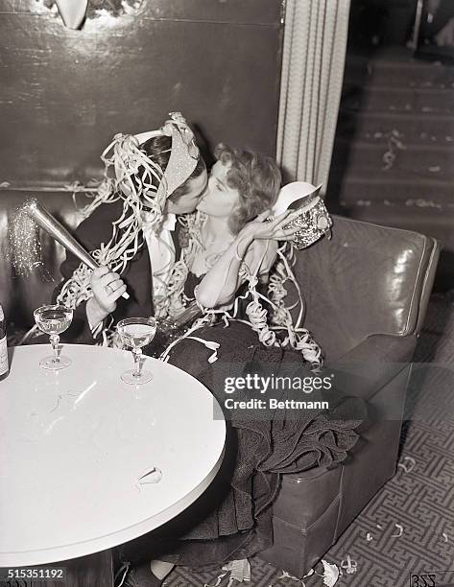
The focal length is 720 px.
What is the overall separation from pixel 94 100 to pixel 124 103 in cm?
11

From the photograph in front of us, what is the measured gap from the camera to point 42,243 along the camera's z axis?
228 cm

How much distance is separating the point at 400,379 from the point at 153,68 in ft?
4.56

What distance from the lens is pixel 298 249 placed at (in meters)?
2.29

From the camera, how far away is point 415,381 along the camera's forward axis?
3.10 m

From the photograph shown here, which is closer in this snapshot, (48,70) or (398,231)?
(398,231)

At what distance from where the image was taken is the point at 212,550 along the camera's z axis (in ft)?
6.16

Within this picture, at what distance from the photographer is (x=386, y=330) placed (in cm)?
213

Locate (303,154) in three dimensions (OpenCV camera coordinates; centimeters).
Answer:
(28, -51, 266)

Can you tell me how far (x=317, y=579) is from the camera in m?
1.99

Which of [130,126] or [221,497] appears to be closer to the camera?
[221,497]

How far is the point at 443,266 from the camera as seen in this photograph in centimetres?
396

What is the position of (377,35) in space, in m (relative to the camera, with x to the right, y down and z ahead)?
(1.47, -2.52, 7.04)

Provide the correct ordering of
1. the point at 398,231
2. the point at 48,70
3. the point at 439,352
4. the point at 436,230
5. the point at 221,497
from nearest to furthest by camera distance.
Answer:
the point at 221,497 < the point at 398,231 < the point at 48,70 < the point at 439,352 < the point at 436,230

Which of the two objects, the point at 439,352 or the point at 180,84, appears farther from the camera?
the point at 439,352

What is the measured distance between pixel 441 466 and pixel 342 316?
728mm

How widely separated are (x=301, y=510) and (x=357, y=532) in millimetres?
378

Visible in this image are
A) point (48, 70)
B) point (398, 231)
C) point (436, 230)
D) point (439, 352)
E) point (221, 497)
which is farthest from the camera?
point (436, 230)

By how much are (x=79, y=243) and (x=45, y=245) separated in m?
0.17

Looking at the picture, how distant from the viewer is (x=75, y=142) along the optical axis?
2.63 metres

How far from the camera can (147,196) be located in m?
2.05

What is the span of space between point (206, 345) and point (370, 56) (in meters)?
5.50

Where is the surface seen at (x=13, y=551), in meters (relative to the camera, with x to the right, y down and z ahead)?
(-0.33, 0.40, 1.13)
